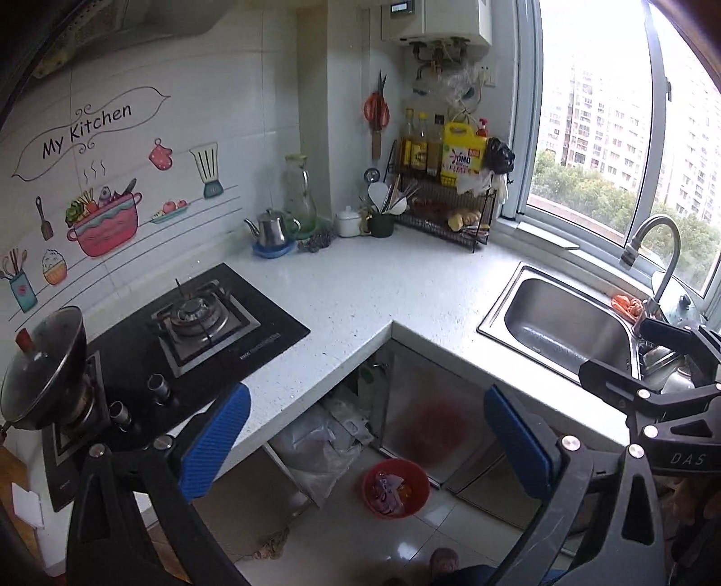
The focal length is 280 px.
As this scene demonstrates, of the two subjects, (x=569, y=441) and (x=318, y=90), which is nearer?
(x=569, y=441)

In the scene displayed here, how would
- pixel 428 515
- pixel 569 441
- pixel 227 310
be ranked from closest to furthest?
1. pixel 569 441
2. pixel 227 310
3. pixel 428 515

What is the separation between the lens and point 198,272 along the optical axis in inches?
27.56

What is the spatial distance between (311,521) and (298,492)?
0.274 meters

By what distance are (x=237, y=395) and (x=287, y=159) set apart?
31.52 inches

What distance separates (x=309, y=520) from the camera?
802 mm

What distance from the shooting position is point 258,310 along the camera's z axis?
0.570 metres

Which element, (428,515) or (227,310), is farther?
(428,515)

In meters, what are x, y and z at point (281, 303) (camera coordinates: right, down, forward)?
(-0.192, 0.001, 0.605)

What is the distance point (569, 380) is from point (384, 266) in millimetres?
537

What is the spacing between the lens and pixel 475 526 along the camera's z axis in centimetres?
75.2

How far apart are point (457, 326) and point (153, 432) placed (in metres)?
0.617

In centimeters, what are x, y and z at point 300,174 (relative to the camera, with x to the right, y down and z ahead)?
(-19.6, -38.7, 75.2)

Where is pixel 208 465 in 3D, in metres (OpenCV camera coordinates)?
(-0.054, 0.057, 0.071)

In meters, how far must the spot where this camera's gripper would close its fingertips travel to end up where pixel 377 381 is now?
0.633

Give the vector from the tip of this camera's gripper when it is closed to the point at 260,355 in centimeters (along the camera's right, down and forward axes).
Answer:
(-19.4, 6.4, 34.4)

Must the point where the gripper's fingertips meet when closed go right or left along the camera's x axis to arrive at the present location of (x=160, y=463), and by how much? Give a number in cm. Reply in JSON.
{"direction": "left", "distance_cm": 6.2}

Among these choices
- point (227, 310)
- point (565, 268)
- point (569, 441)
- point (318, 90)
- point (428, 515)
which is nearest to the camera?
point (569, 441)

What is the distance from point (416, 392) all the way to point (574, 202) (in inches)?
32.96

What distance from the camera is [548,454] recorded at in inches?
2.37

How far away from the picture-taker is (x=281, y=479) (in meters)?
0.576

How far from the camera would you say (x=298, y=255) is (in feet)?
2.558

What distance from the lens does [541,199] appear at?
0.791 metres

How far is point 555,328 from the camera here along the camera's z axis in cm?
74.5

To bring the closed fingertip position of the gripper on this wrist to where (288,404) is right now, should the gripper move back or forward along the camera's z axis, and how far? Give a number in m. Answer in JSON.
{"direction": "forward", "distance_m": 0.275}

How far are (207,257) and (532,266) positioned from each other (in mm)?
1012

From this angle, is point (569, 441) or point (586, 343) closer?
point (569, 441)
